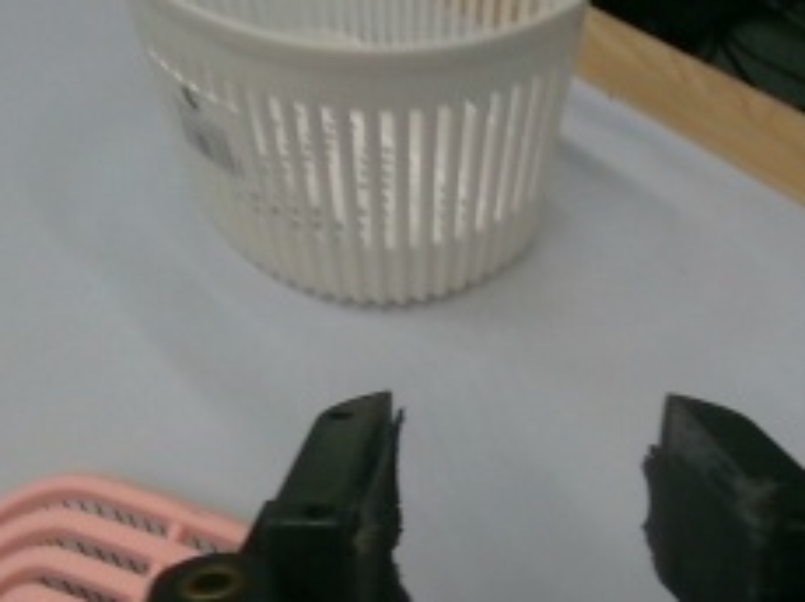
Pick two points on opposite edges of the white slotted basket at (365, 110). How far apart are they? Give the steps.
True span ≈ 11.9 cm
Opposite edges: (187, 150), (547, 150)
Span in the image = 547 - 187 = 360 px
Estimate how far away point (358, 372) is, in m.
0.26
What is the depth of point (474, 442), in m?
0.24
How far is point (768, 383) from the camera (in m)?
0.27
